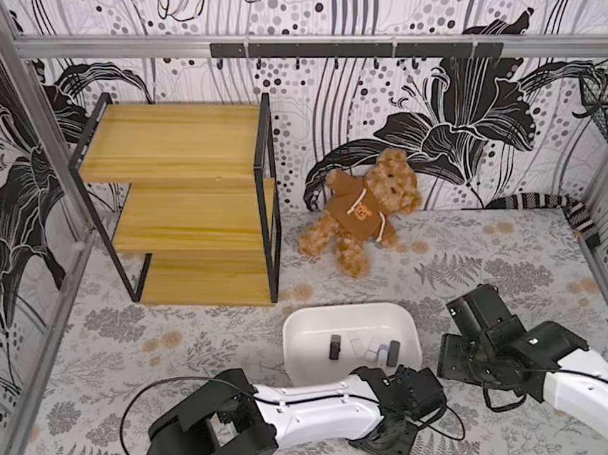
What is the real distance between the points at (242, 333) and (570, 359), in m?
0.629
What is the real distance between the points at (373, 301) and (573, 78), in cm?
57.9
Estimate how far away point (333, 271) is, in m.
1.136
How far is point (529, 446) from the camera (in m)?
0.882
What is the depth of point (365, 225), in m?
1.132
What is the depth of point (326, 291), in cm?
109.9
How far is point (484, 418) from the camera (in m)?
0.918
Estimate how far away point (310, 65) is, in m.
0.994
